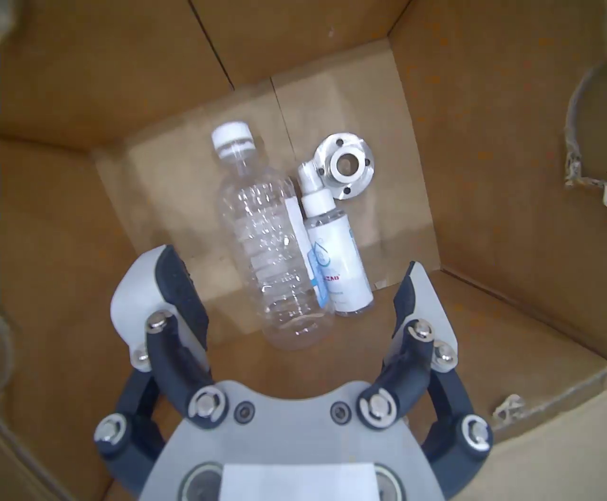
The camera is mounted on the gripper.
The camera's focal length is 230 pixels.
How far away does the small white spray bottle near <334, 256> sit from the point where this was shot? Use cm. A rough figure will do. 18 cm
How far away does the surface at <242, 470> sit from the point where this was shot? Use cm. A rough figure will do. 5 cm
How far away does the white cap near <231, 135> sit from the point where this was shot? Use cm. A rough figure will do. 16 cm
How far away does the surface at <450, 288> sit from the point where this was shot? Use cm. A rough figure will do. 20 cm
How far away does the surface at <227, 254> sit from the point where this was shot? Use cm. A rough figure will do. 23 cm
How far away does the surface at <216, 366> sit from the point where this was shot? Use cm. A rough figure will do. 22 cm
